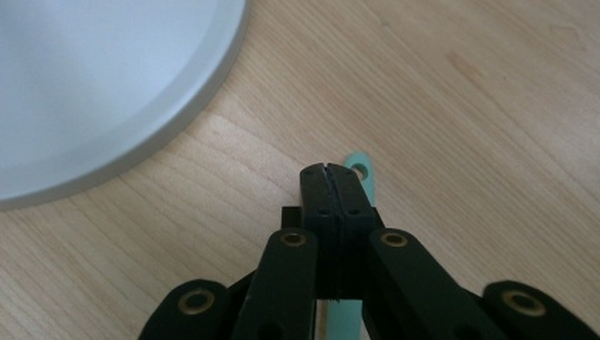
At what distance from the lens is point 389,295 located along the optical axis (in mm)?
60

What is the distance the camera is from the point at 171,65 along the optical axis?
12.5 centimetres

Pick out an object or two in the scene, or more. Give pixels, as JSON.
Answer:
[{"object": "thin teal strip", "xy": [361, 170]}]

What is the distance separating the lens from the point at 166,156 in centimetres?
12.5

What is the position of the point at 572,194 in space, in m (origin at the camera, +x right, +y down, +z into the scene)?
(0.122, 0.011, 0.136)

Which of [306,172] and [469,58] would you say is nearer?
[306,172]

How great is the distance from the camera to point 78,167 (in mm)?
112

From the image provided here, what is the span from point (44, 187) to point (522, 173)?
193mm

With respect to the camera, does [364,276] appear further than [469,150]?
No

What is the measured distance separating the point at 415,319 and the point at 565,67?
17.1 centimetres

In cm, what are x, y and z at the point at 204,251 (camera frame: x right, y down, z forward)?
(-3.6, 3.1, 11.7)

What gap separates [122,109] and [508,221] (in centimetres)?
16.5

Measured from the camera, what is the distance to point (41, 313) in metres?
0.11

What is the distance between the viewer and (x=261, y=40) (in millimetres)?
142

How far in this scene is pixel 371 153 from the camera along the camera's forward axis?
0.13m

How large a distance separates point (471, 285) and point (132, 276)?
0.13 metres

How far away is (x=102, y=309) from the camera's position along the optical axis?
10.9cm

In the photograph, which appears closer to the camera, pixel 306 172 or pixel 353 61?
pixel 306 172
